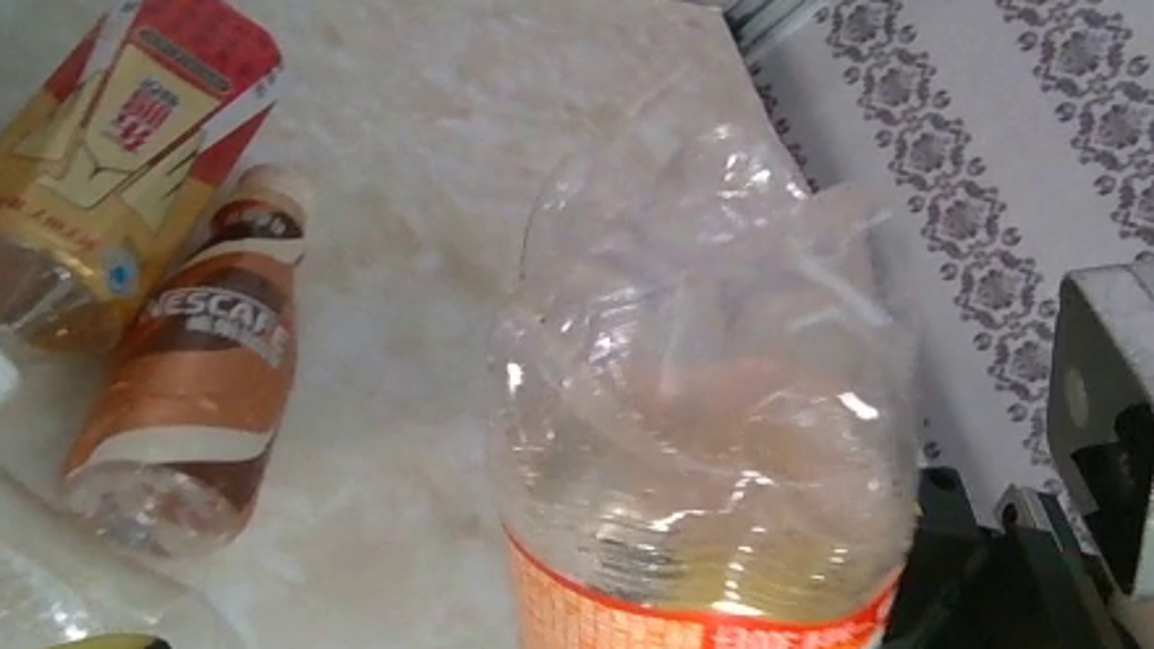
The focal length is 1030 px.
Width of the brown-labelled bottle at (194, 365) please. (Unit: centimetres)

5.6 centimetres

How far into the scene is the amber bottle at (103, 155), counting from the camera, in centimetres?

33.6 centimetres

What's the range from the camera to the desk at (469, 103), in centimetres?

56.9 centimetres

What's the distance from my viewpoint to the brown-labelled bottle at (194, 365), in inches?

13.1 inches

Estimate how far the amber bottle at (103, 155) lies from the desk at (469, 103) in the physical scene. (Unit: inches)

9.9 inches

